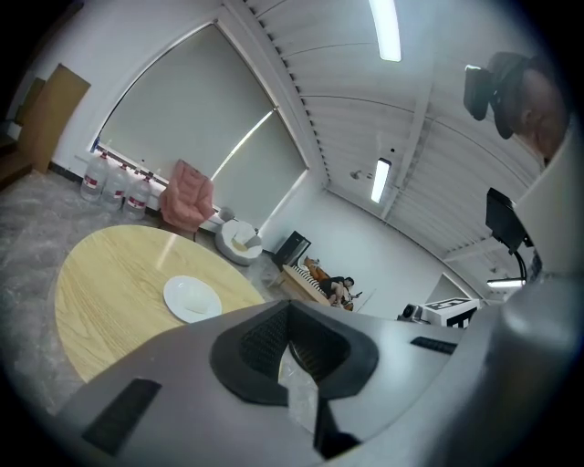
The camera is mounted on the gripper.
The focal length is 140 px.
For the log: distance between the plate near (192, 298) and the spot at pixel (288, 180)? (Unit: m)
approximately 3.20 metres
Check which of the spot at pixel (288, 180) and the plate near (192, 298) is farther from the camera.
the spot at pixel (288, 180)
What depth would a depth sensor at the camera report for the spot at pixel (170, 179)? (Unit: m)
approximately 1.28 metres
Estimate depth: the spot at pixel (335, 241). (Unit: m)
approximately 3.44 metres
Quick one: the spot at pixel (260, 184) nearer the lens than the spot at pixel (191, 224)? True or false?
false
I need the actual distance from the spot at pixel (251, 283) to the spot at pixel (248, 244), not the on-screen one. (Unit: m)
approximately 0.80 metres
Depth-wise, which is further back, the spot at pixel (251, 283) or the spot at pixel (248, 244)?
the spot at pixel (248, 244)
